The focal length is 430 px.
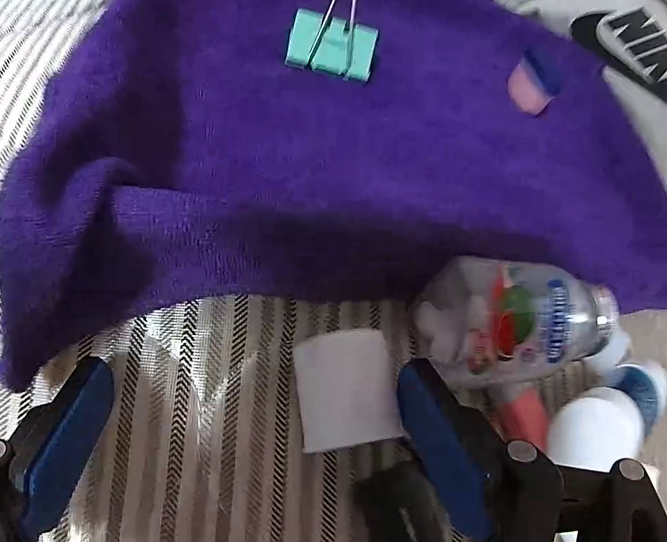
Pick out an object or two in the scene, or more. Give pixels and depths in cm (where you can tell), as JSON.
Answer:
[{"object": "blue-and-pink eraser", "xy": [530, 83], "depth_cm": 22.5}, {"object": "clear bottle", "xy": [514, 320]}, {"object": "grey Nike bag", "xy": [657, 44]}, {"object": "purple towel", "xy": [330, 184], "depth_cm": 16.2}, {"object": "white block", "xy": [347, 389], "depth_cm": 11.5}, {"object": "teal binder clip", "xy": [333, 44], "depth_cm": 18.4}]

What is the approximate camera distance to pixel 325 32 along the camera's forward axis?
0.593ft

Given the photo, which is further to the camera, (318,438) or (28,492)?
(318,438)

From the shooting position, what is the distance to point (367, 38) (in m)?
0.186

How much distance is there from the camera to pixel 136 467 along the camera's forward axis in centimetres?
10.3

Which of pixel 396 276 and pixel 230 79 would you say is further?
pixel 230 79

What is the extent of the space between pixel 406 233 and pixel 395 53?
14.8cm

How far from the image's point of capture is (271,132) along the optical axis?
164 millimetres

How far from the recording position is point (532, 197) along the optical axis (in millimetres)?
204

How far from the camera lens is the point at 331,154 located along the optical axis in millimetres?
169

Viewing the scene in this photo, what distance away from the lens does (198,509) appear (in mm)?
104

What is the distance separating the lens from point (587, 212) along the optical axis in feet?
0.724

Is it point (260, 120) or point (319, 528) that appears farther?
point (260, 120)

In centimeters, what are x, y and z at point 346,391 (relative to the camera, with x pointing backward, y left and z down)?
(-11.5, -0.4, 3.3)

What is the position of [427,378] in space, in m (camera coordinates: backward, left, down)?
(-0.104, -0.024, 0.027)

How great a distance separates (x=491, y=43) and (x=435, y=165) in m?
0.150

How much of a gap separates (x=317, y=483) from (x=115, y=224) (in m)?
0.094

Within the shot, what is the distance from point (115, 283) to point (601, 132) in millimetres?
323
